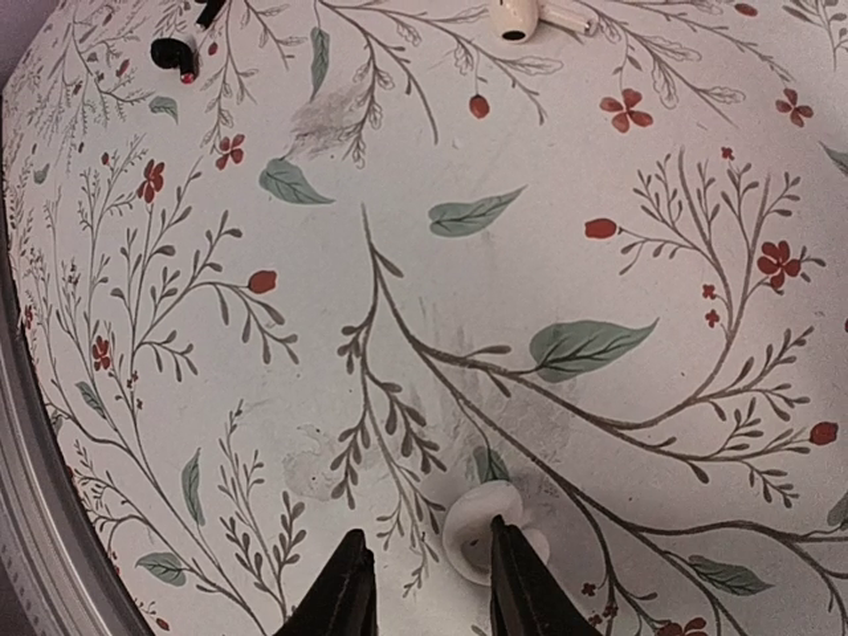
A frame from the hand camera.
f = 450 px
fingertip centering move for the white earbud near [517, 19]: 2.5 centimeters to the right, then 11.8 centimeters up
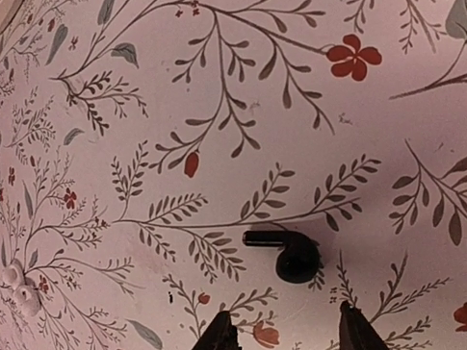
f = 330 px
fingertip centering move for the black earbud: 0.4 centimeters to the right, then 0.6 centimeters up
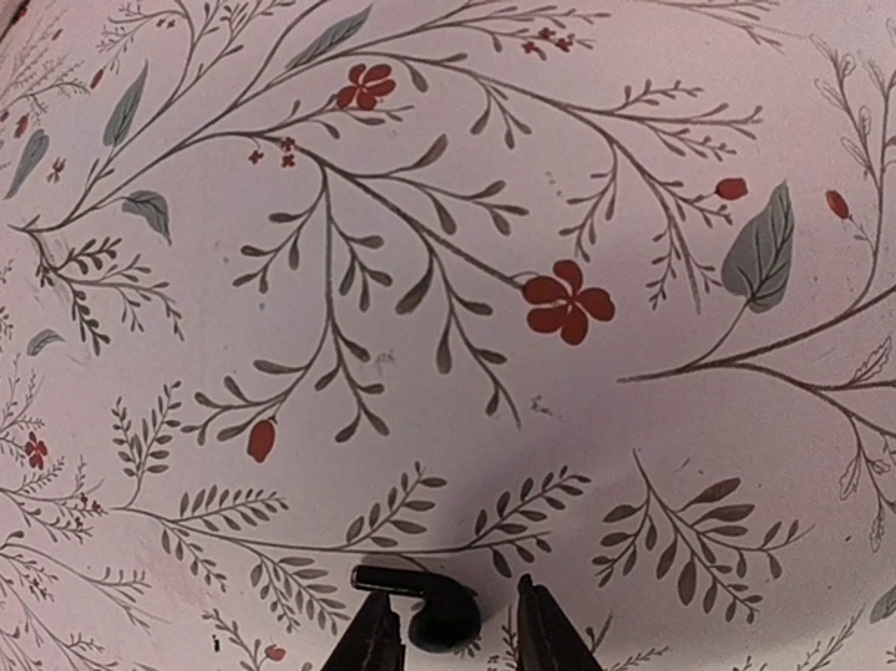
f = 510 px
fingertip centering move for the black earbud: 0.2 centimeters to the left, then 1.4 centimeters down
